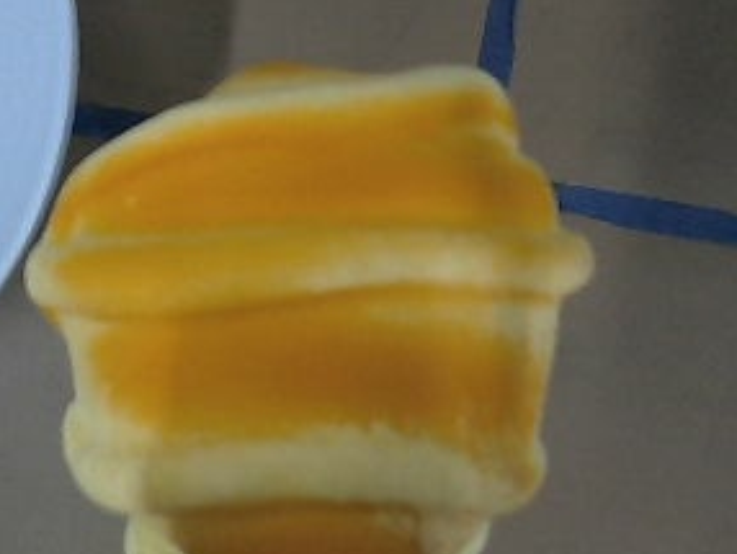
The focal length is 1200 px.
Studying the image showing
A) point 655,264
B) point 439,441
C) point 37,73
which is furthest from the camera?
point 655,264

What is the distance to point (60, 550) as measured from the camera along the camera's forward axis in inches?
14.98

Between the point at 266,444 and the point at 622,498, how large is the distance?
0.267 m

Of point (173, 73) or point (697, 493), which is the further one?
point (697, 493)

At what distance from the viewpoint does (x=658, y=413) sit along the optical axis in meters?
0.380

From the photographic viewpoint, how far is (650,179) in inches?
14.27

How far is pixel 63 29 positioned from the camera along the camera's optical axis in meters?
0.317

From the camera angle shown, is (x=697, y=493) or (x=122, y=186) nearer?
(x=122, y=186)

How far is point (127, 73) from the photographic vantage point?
347 mm

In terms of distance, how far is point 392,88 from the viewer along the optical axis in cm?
15.1

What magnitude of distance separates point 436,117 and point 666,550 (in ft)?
0.898

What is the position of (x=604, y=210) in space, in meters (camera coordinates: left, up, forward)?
(-0.068, 0.020, 0.364)

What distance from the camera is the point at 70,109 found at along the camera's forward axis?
328 millimetres

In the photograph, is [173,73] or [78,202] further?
[173,73]

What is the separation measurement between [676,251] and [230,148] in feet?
0.805

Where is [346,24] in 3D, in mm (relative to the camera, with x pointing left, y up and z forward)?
(6, 73, 347)

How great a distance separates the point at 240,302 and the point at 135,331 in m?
0.013

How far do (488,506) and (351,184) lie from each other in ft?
0.135

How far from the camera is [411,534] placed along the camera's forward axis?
0.142m

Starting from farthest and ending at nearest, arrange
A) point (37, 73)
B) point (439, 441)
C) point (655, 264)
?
point (655, 264)
point (37, 73)
point (439, 441)

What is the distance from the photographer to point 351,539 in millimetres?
139

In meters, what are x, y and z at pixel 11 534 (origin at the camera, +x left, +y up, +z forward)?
(0.114, -0.083, 0.379)

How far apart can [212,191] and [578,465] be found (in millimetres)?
260
